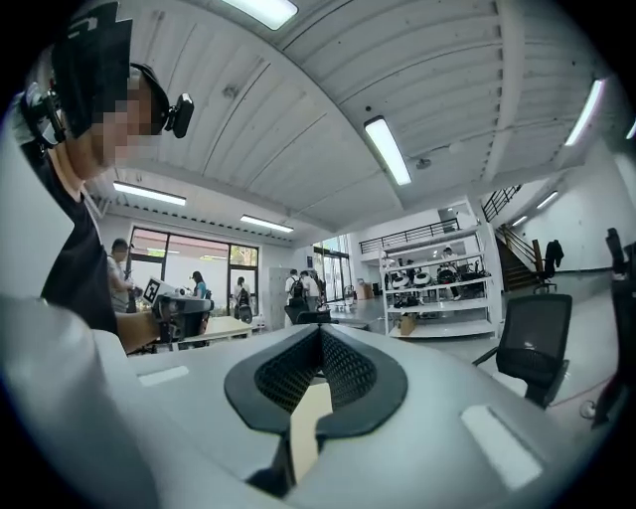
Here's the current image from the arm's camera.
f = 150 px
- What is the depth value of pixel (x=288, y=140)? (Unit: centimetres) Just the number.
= 152.0
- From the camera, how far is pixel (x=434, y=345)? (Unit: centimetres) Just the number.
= 191.3
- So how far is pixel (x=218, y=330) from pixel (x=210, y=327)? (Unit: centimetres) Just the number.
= 19.0
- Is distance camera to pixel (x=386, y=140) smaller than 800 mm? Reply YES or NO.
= NO.
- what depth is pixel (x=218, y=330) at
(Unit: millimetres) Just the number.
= 1497
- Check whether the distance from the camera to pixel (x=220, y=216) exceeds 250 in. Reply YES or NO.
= NO.
